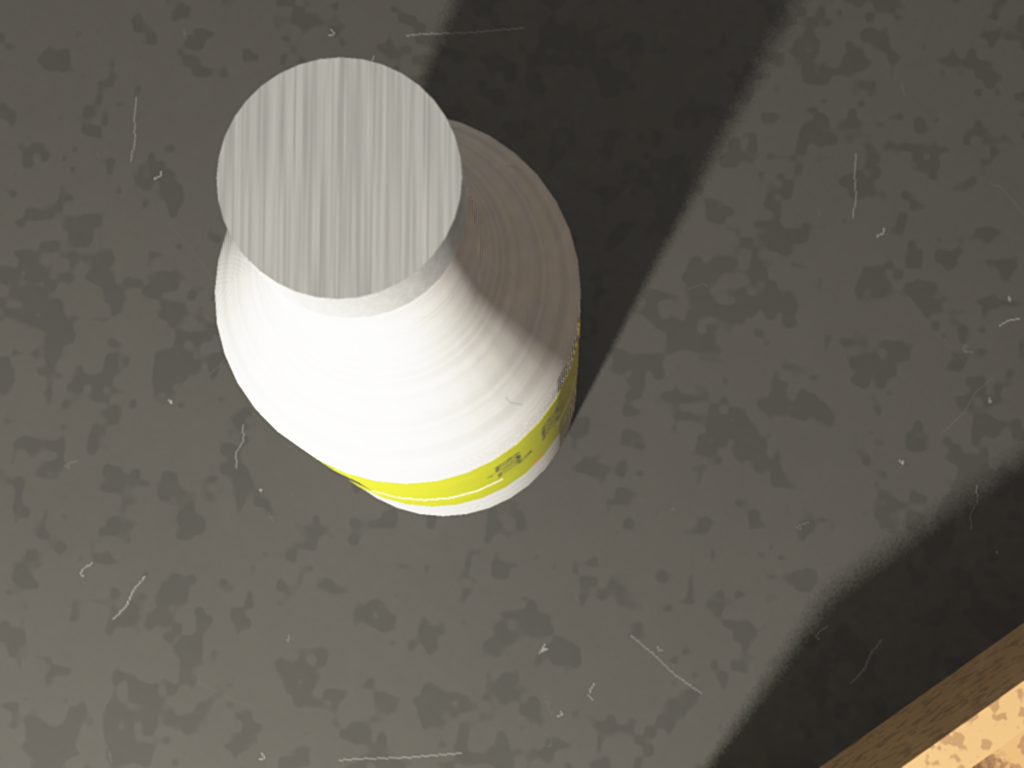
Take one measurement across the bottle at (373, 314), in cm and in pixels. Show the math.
Actual span ≈ 5.9 cm
Edges: (288, 437), (496, 141)
Apparent span = √((496 - 288)² + (437 - 141)²) = 362 px
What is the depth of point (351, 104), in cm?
27.0
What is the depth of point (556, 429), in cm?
43.9
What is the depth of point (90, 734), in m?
0.49
